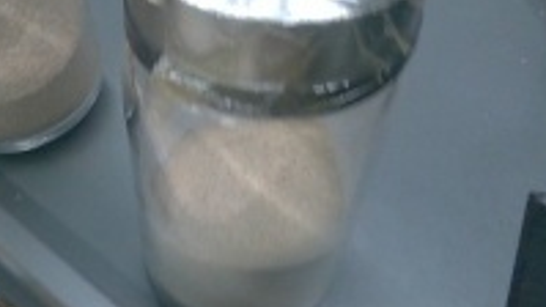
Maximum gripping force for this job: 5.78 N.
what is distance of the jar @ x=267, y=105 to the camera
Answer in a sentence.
It's roughly 10.4 cm from the lens.
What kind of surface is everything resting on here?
A smooth, blue-grey surface
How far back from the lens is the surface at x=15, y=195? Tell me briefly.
18.3 cm from the camera.
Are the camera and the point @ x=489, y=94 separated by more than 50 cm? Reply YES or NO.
NO.
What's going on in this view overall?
A clear container with a shiny silver top stands in the middle, partly filled with something tan and powdery or grainy. Part of another clear container with similar contents shows at the left edge, and a dark object pokes in at the right. The image is rather blurry.
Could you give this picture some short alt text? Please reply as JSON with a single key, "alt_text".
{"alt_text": "Blurry close-up of a clear container with a shiny metallic top and tan powdery contents, with part of another container beside it"}
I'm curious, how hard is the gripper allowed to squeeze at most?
5.78 N
